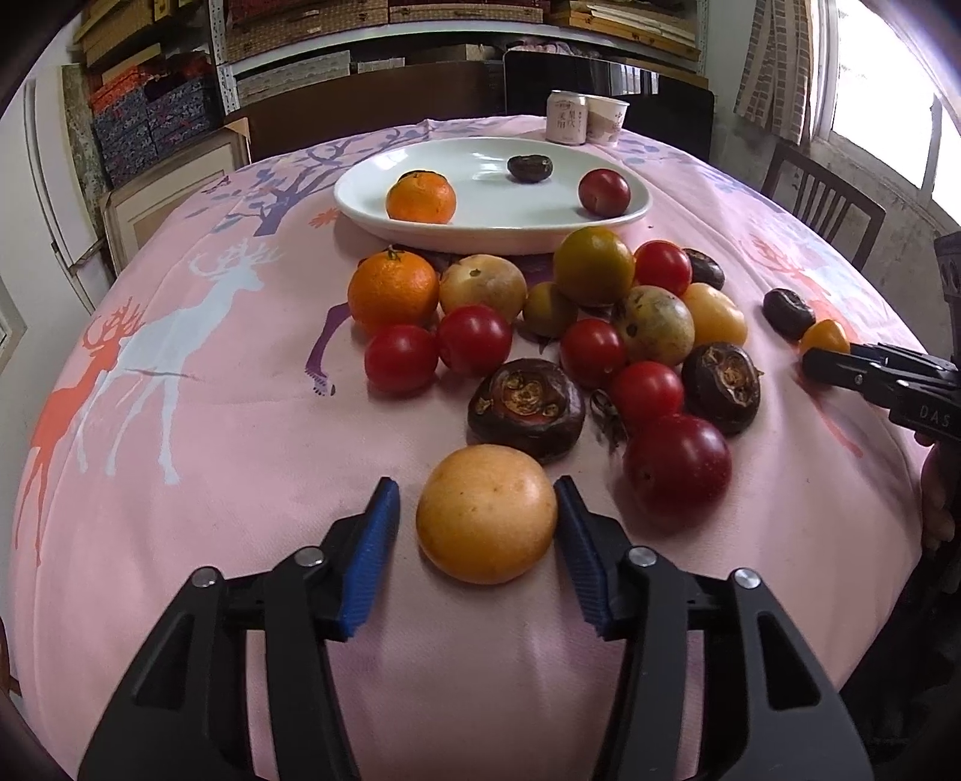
**Question:** Suppose the image is mirrored top-to-bottom; is the pale yellow-orange round fruit at <488, 503> then positioned higher in it than the mandarin at <395, 286>?
**Answer:** yes

**Question:** If you slide a card upward over the picture from the bottom, which of the mandarin at <395, 286> or the pale yellow-orange round fruit at <488, 503> disappears sooner?
**Answer:** the pale yellow-orange round fruit

